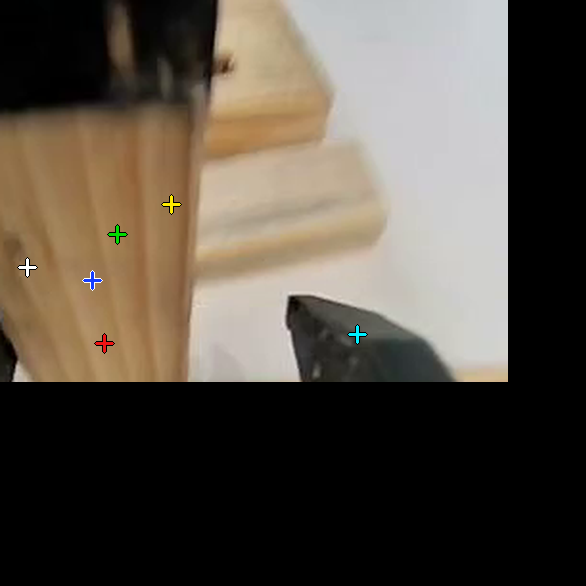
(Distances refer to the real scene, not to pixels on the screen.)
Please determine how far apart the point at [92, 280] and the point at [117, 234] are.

8 millimetres.

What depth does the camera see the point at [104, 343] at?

80 millimetres.

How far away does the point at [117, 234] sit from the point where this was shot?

67 millimetres.

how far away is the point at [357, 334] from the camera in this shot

78 millimetres.

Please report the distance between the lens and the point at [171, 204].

66 millimetres.

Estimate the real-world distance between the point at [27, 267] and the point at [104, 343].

19 millimetres.

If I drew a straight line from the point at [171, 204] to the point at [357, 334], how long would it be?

31 millimetres.

